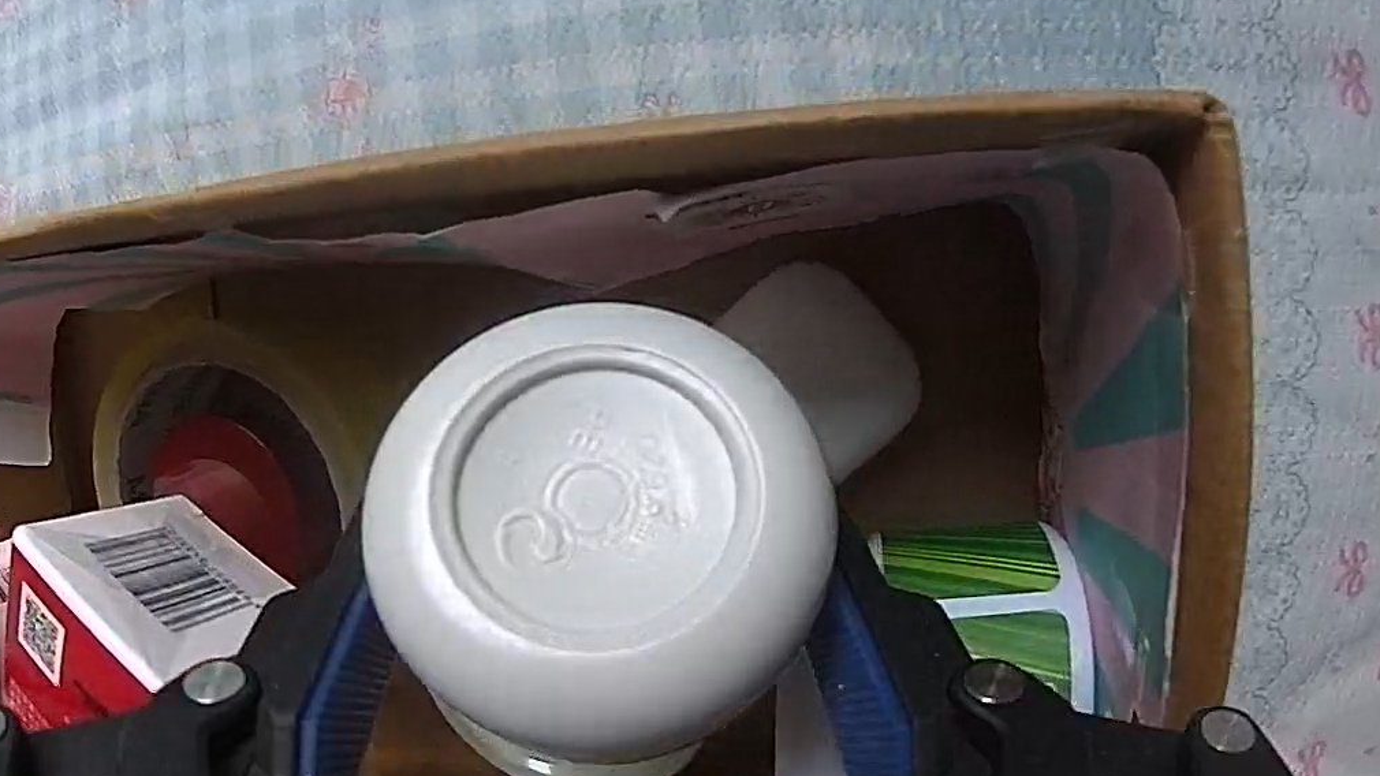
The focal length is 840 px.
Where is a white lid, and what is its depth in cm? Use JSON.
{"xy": [597, 497], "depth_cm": 8.3}
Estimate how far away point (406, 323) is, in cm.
20.5
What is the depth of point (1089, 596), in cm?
12.0
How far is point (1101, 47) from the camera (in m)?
0.152
